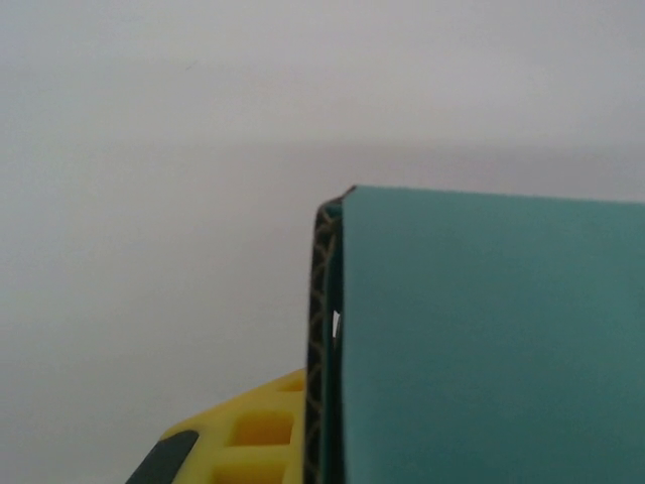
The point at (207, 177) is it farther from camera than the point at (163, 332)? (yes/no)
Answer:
Yes
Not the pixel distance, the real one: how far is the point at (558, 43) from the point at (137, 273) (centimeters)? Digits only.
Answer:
31.4
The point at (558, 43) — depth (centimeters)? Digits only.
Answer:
28.0
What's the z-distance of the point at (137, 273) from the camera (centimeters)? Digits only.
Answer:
17.3
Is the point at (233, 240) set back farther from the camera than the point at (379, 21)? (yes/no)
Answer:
No
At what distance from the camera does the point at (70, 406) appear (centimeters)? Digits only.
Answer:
14.9
